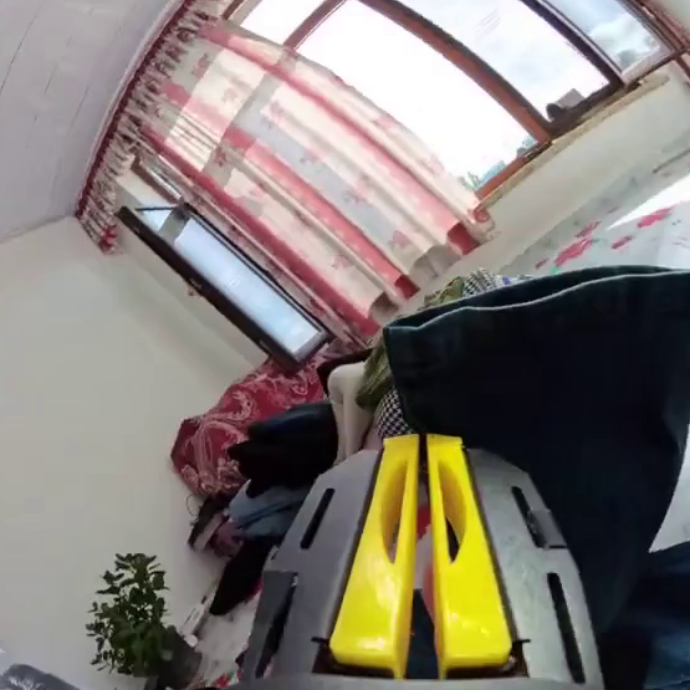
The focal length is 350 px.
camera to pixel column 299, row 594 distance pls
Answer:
0.06 metres.
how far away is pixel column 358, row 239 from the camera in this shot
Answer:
1.92 metres.
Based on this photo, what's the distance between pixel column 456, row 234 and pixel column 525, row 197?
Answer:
0.39 metres.
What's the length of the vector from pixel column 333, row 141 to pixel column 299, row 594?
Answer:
2.06 metres.
